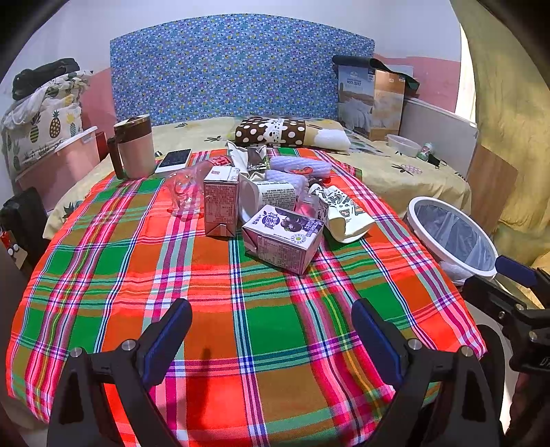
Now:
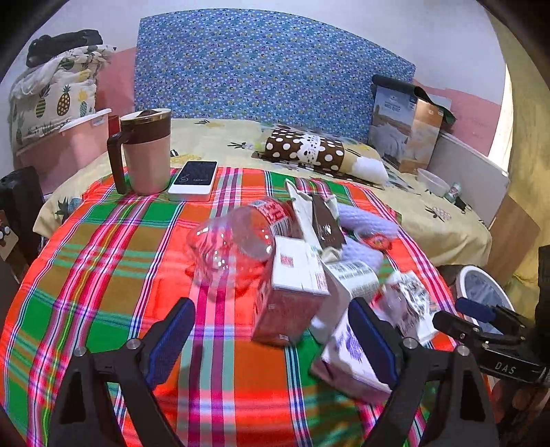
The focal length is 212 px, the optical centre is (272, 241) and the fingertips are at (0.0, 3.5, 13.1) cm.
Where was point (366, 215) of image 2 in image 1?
[303, 160]
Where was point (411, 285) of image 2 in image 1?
[334, 195]
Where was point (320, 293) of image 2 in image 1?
[232, 182]
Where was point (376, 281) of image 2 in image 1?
[291, 188]
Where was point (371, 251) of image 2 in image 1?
[293, 175]
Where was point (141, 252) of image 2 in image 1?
[137, 207]
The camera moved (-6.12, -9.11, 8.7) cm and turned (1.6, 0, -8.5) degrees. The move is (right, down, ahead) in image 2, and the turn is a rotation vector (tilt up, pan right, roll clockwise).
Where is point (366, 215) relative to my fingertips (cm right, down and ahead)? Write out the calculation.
In image 1: (303, 160)
Lens distortion: too large to triangulate
Depth by eye ≈ 28.0 cm
Right of the camera ≈ 13.4 cm
Down from the camera ≈ -3.7 cm
Offset = (right, down, depth) − fingertips = (13.4, -3.7, 28.0) − (0.0, 3.5, 13.1) = (13.4, -7.2, 14.9) cm
Between the fingers? no
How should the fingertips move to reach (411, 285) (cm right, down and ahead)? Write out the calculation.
In image 1: (334, 195)
Lens distortion: too large to triangulate
Depth by eye ≈ 19.6 cm
Right of the camera ≈ 15.5 cm
Down from the camera ≈ 4.9 cm
Offset = (right, down, depth) − fingertips = (15.5, 4.9, 19.6) − (0.0, 3.5, 13.1) = (15.5, 1.4, 6.5) cm
Between the fingers? no
